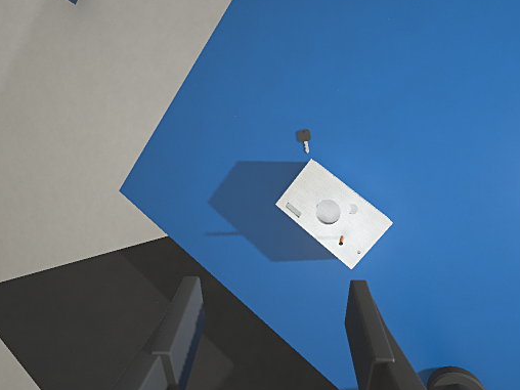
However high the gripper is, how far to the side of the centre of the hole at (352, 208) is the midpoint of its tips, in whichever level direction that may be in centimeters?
2.8
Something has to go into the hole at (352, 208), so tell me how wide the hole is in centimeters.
1.7
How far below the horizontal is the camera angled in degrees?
71
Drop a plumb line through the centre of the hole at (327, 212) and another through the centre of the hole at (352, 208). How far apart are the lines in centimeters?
4.1
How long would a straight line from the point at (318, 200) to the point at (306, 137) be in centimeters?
14.3
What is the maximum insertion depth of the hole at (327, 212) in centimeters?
2.3
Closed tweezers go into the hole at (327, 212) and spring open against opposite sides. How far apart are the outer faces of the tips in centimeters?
4.3
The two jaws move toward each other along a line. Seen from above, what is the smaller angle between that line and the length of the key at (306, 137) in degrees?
79
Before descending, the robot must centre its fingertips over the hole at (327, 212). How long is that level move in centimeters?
1.3
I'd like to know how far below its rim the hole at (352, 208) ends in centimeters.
0.5
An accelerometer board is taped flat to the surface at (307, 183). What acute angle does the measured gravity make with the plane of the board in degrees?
90
